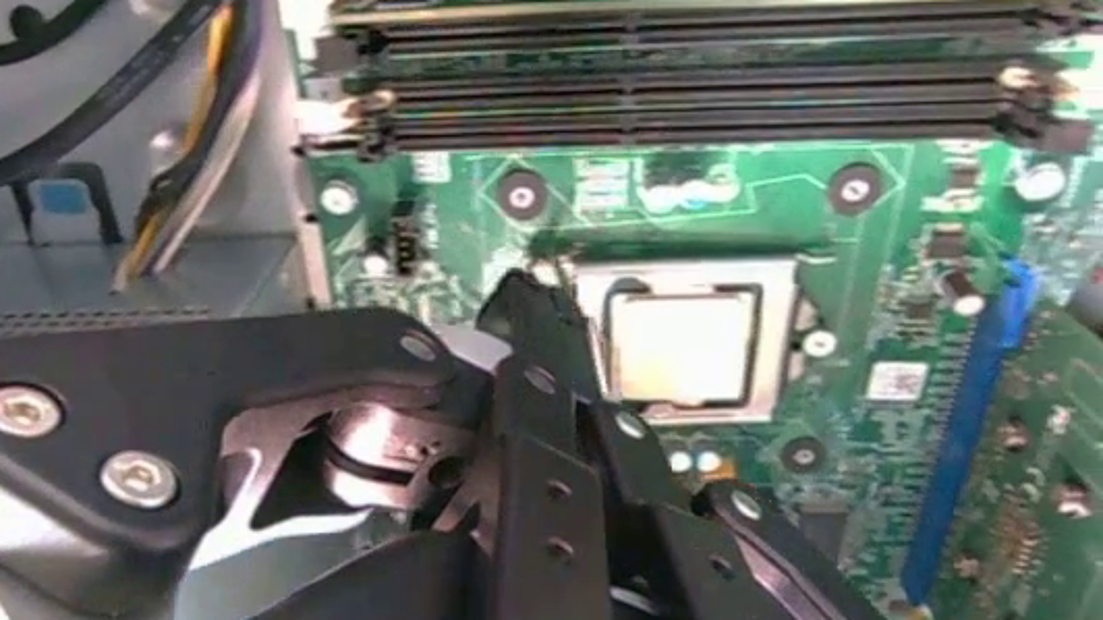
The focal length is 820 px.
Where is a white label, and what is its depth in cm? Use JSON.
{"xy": [894, 382], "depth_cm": 21.2}
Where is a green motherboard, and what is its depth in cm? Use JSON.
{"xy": [784, 185], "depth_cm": 18.8}
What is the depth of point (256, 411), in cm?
9.0
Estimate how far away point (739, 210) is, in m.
0.19
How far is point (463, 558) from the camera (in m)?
0.09
